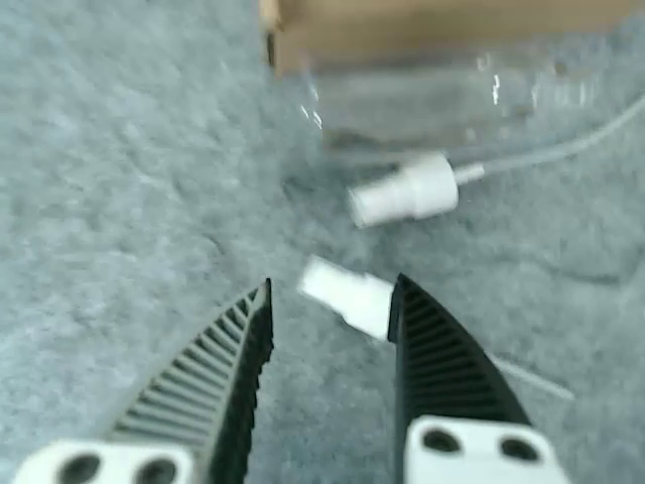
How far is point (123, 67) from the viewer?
0.589 ft

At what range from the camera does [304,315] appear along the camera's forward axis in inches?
7.48

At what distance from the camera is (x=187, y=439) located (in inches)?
3.14

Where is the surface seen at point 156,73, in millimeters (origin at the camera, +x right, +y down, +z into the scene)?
(-64, -68, 180)

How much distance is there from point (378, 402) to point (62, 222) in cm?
15.0

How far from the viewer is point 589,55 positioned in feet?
0.606

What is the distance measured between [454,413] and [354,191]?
0.375 feet

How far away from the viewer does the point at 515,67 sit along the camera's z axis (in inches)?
7.26

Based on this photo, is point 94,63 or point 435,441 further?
point 94,63

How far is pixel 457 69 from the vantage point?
0.602ft

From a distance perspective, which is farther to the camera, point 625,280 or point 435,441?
point 625,280

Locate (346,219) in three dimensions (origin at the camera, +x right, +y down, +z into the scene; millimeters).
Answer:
(11, -10, 187)

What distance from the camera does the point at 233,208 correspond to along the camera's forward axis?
0.185m

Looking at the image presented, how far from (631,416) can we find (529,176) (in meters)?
0.118

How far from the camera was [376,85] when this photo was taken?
183 millimetres

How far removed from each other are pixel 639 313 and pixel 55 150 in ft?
0.828

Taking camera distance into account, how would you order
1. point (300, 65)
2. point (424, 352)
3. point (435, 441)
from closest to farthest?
point (435, 441) < point (424, 352) < point (300, 65)

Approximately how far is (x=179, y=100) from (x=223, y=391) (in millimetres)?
130

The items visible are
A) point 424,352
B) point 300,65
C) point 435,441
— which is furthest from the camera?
point 300,65

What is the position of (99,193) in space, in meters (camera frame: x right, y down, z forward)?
(-0.088, -0.021, 0.183)

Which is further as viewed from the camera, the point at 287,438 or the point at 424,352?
the point at 287,438

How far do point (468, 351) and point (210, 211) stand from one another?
0.396 ft

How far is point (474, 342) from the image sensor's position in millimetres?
102
